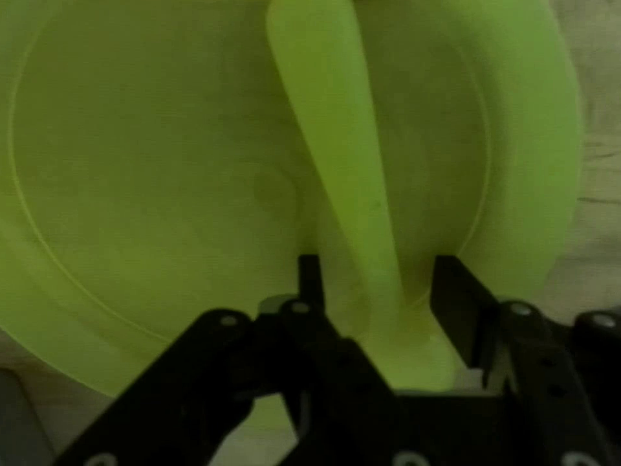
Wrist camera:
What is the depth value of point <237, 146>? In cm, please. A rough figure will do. Close to 14 cm.
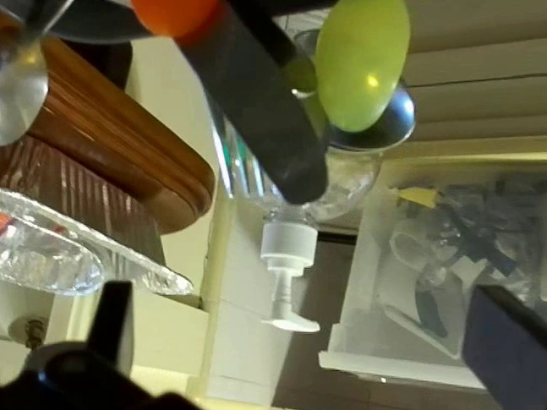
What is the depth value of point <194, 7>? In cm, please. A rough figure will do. Close to 20 cm.
